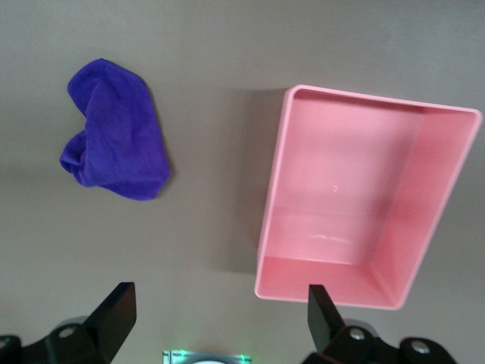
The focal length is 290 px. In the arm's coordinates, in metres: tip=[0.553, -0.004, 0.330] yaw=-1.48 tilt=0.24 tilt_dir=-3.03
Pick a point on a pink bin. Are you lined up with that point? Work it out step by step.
Pink bin: at (366, 166)
Going straight down, the gripper lands at: (234, 150)
Offset right in the image ≈ 0.217 m
Offset up in the image ≈ -0.031 m
Image right, in the arm's axes = (cos(yaw), sin(yaw)) = (cos(-1.48), sin(-1.48)) = (0.091, -0.996)
Image up, in the arm's axes = (-sin(yaw), cos(yaw)) = (0.996, 0.091)
Move = offset right × image right + offset up × image up = 0.217 × (0.091, -0.996) + (-0.031) × (0.996, 0.091) = (-0.011, -0.219) m
Target = tip + move = (0.553, -0.004) + (-0.011, -0.219) = (0.542, -0.223) m
Length of the move = √((-0.011)² + (-0.219)²) = 0.219 m
Lined up (within 0.02 m)? 0.219 ≥ 0.02, so no
